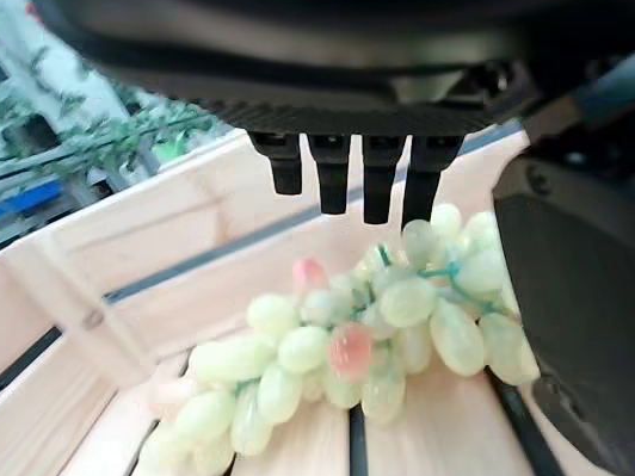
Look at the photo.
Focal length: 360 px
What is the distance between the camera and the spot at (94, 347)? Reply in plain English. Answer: Close to 28.6 cm.
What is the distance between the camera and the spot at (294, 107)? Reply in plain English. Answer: Close to 6.5 cm.
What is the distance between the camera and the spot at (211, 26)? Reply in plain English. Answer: Close to 5.1 cm.
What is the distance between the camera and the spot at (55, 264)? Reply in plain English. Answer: Close to 28.3 cm.
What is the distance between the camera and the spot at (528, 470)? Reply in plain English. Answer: Close to 11.6 cm.
